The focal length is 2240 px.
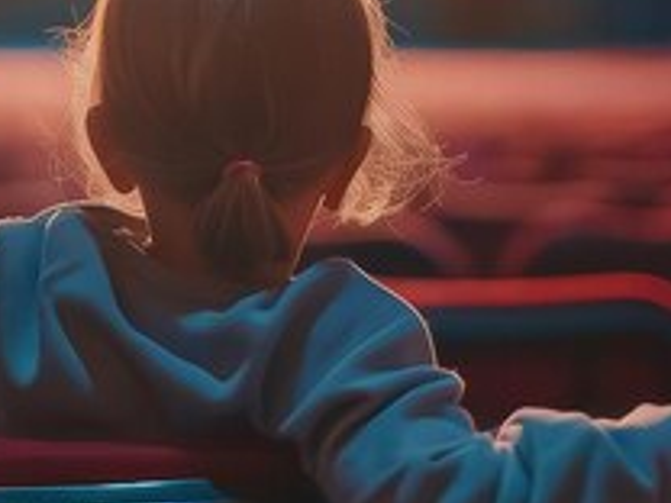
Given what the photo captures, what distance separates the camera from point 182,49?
139cm

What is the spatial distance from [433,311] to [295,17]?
0.55 metres

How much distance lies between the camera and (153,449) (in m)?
1.10

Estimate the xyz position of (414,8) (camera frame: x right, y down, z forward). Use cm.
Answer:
(94, -289, 2676)

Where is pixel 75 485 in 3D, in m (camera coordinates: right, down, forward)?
(-0.12, 0.11, 1.07)

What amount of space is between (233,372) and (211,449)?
0.53ft

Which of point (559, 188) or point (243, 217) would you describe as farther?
point (559, 188)

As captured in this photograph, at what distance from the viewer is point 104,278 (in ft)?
4.37

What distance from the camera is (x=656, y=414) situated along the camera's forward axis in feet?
3.86

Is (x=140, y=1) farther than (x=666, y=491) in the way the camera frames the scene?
Yes

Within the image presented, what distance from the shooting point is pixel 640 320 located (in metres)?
1.98

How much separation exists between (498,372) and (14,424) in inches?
28.1

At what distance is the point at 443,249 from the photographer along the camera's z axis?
2757 mm

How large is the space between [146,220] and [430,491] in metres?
0.40

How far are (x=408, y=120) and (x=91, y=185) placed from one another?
29cm

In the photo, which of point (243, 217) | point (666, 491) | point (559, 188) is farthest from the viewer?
point (559, 188)

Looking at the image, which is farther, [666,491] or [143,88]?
[143,88]

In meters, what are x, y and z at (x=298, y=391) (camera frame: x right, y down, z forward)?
(-0.02, 0.08, 1.25)

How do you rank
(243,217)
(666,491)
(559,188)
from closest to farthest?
1. (666,491)
2. (243,217)
3. (559,188)

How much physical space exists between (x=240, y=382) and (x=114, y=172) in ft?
0.81

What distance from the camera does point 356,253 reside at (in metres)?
2.56

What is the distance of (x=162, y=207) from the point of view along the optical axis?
1.41m

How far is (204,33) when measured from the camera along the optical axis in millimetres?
1377
